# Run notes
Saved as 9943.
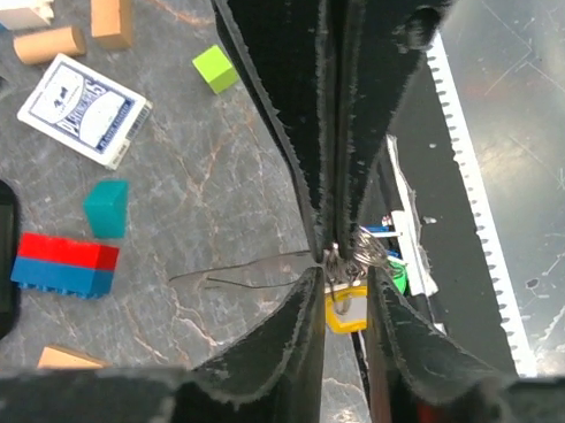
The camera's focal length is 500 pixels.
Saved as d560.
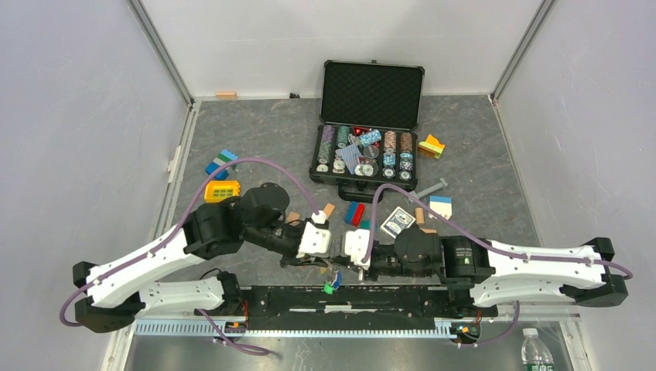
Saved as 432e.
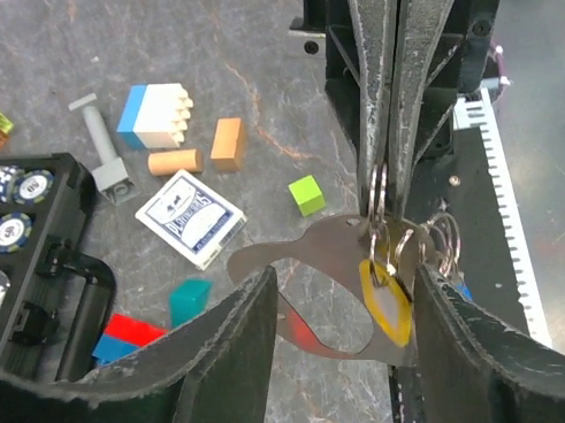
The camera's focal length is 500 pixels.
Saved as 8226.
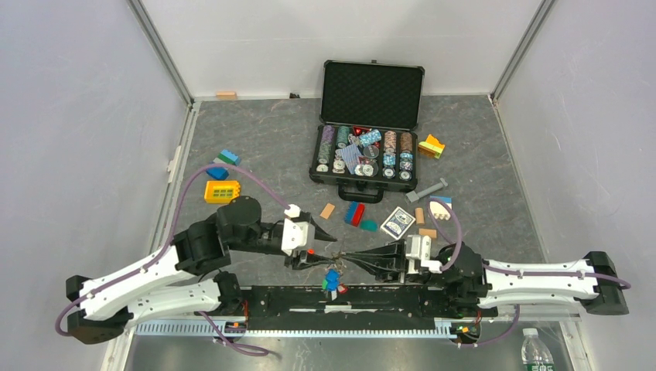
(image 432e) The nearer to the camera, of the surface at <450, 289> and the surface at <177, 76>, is the surface at <450, 289>.
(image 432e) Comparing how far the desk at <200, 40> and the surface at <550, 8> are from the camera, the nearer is the surface at <550, 8>.
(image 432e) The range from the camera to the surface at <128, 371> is 79 mm.
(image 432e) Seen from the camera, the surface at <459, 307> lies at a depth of 103 mm.
